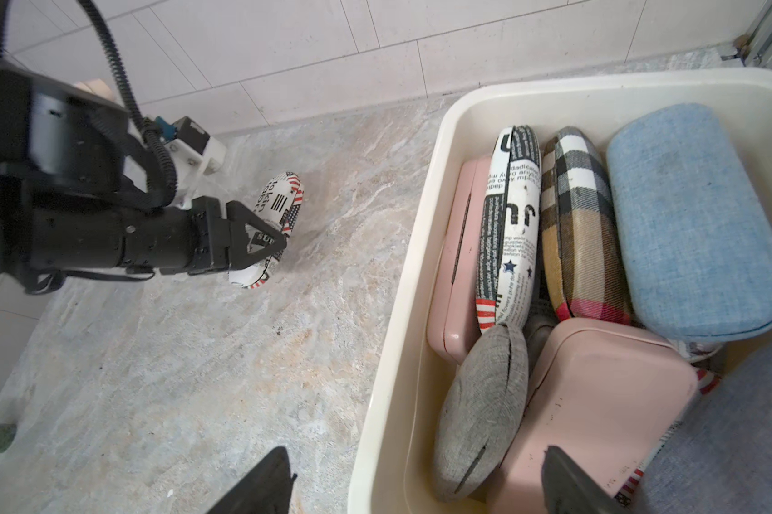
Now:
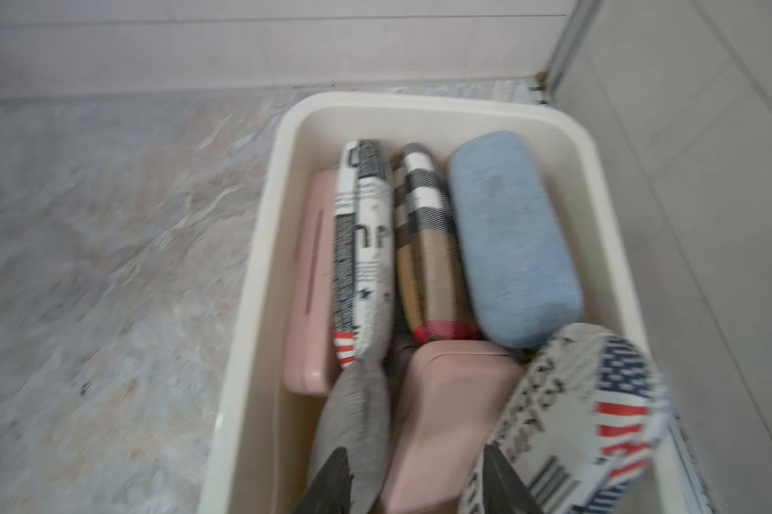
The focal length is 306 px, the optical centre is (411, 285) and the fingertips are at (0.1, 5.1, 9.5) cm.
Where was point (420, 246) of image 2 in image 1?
[570, 225]
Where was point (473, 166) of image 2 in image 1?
[640, 144]
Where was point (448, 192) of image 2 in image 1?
[605, 173]
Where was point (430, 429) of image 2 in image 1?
[563, 401]
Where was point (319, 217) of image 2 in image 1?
[468, 200]
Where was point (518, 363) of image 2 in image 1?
[682, 358]
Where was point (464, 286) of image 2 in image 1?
[619, 268]
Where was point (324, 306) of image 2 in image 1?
[468, 276]
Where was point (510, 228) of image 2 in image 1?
[687, 206]
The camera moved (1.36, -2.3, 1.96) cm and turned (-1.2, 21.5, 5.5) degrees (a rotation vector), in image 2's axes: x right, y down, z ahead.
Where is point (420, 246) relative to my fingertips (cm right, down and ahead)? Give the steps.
Same point in image 1: (570, 225)
Lens distortion: small
Without the rotation = (570, 225) rotated by (1.2, -21.5, -5.5) degrees = (438, 217)
Shift in y = 217 - 246 = -29 px
Pixels from centre = 217 - 285 = -68 px
Depth = (focal length * move down - pixels from centre * move ahead) / shift = (306 * (-2.3) - (-68) * 1.96) / (-29) = (-703.8 - (-133.28)) / (-29) = -570.52 / (-29) = 19.7 cm
Right of the camera = (x - centre x) * depth / focal length = (420 - 411) * 19.7 / 306 = 0.6 cm
Down from the camera = (y - centre y) * depth / focal length = (246 - 285) * 19.7 / 306 = -2.5 cm
Offset = (right, down, depth) - fingertips = (0.6, -2.5, 19.7) - (0.1, 5.1, 9.5) = (0.5, -7.6, 10.2) cm
Between the fingers? no
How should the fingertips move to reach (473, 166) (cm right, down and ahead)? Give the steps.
Same point in image 1: (640, 144)
Lens distortion: small
Without the rotation = (640, 144) rotated by (1.2, -21.5, -5.5) degrees = (484, 147)
Shift in y = 147 - 166 = -19 px
Pixels from centre = 147 - 285 = -138 px
Depth = (focal length * move down - pixels from centre * move ahead) / shift = (306 * (-2.3) - (-138) * 1.96) / (-19) = (-703.8 - (-270.48)) / (-19) = -433.32 / (-19) = 22.8 cm
Right of the camera ≈ 4.6 cm
Down from the camera ≈ -8.4 cm
Offset = (right, down, depth) - fingertips = (4.6, -8.4, 22.8) - (0.1, 5.1, 9.5) = (4.5, -13.5, 13.3) cm
Between the fingers? no
